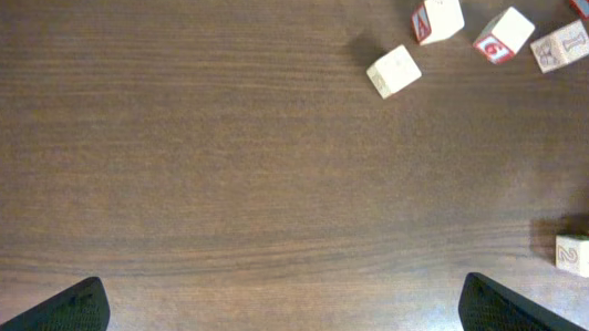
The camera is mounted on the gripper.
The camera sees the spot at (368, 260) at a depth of 13.0 in.
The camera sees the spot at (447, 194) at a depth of 13.4 in.
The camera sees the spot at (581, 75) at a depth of 14.0 in.
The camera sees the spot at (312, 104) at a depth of 13.1 in.
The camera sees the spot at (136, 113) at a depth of 12.6 in.
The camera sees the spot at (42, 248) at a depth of 12.1 in.
